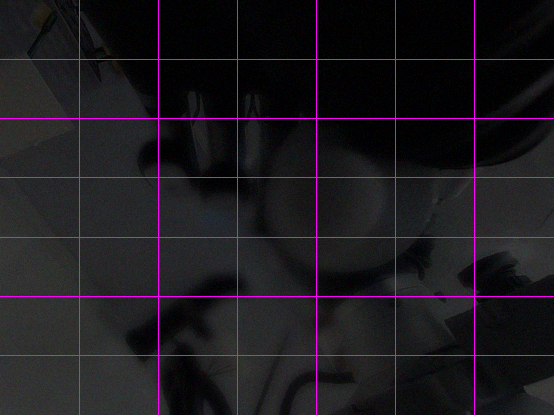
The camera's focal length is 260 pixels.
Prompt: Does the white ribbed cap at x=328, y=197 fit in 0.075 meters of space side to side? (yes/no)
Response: Yes.

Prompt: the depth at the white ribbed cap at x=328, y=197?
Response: Maybe 0.084 meters.

